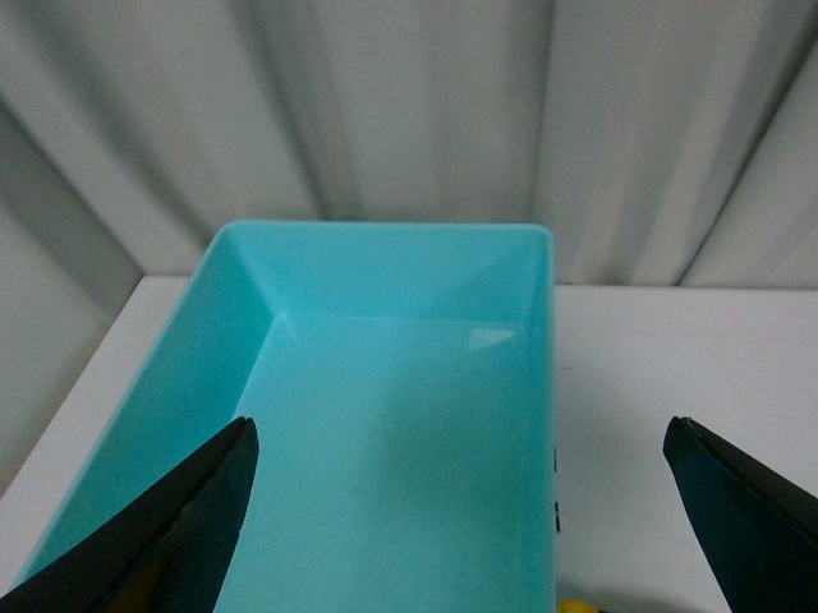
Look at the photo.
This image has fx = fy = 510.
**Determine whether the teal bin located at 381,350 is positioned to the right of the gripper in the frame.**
no

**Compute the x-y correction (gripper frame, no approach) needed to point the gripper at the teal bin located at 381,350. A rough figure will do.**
1 inch left, 7 inches down

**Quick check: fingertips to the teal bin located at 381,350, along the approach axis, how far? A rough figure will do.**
11 inches

